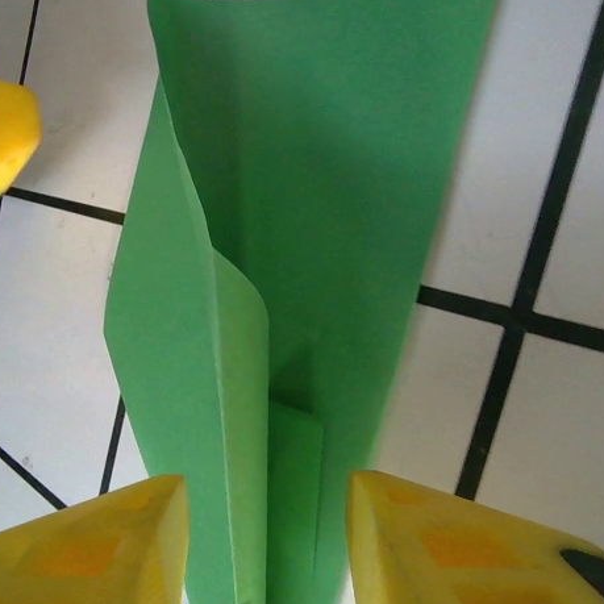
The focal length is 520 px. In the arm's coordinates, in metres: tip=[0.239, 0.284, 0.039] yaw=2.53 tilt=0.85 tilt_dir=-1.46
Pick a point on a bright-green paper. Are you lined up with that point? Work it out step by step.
Bright-green paper: pixel (308, 119)
Where the gripper would land, going straight down: (339, 475)
Gap right in the image ≈ -0.003 m
Gap up in the image ≈ 0.083 m
Image right, in the arm's axes = (cos(yaw), sin(yaw)) = (cos(2.53), sin(2.53)) = (-0.819, 0.574)
Image up, in the arm's axes = (-sin(yaw), cos(yaw)) = (-0.574, -0.819)
Move = gap right × image right + gap up × image up = -0.003 × (-0.819, 0.574) + 0.083 × (-0.574, -0.819) = (-0.045, -0.070) m
Target = tip + move = (0.239, 0.284) + (-0.045, -0.070) = (0.194, 0.214) m
Distance to move = √((-0.045)² + (-0.070)²) = 0.083 m
Lined up (within 0.02 m)? 0.083 ≥ 0.02, so no
